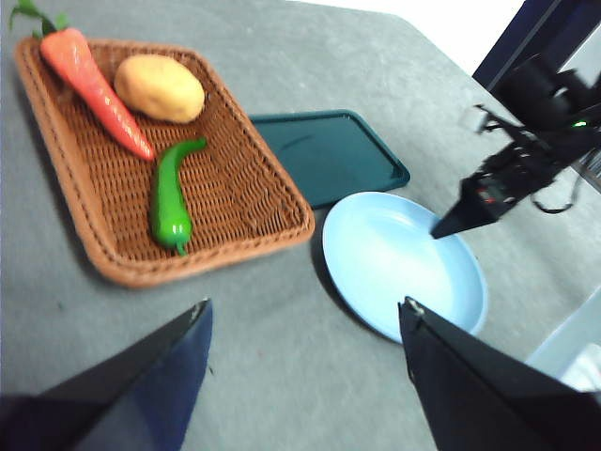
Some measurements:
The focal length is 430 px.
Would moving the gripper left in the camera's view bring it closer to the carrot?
Yes
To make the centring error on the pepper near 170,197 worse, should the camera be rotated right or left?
Right
